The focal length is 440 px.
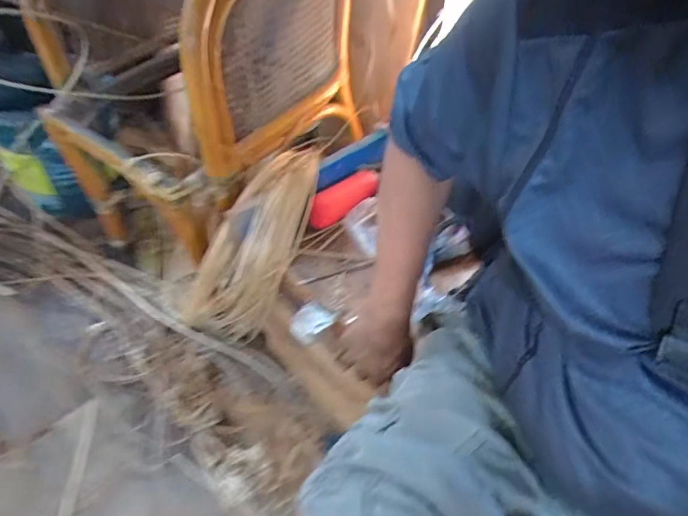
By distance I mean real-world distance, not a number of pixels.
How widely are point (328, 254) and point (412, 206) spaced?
28.5 cm

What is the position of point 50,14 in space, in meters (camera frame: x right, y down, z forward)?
(-0.509, -0.423, 0.755)

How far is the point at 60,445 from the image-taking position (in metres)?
0.751

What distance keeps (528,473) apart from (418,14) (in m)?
0.913

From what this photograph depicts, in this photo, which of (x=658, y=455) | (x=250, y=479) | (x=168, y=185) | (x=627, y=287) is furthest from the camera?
(x=250, y=479)

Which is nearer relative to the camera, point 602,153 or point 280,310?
point 602,153

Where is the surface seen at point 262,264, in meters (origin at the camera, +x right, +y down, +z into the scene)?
(-0.126, 0.010, 0.674)

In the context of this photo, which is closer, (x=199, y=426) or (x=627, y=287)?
(x=627, y=287)

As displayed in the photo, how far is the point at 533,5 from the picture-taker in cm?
21.4

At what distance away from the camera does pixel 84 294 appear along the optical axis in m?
0.958

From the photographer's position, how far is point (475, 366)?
0.406 m

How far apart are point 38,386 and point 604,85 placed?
1.007 m

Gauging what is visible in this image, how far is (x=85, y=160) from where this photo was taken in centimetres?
91.1

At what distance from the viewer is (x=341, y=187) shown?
2.495ft

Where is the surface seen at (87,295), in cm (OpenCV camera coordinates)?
(-56.0, 8.2, 95.4)

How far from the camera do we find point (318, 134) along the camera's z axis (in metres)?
0.892

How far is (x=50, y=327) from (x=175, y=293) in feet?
0.846

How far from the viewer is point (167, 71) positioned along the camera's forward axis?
116.2 cm

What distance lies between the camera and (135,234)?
42.25 inches

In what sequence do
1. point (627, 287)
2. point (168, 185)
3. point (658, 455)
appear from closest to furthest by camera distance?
point (627, 287), point (658, 455), point (168, 185)

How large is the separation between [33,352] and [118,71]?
2.468 ft

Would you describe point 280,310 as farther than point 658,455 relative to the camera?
Yes

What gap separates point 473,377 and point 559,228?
0.629ft
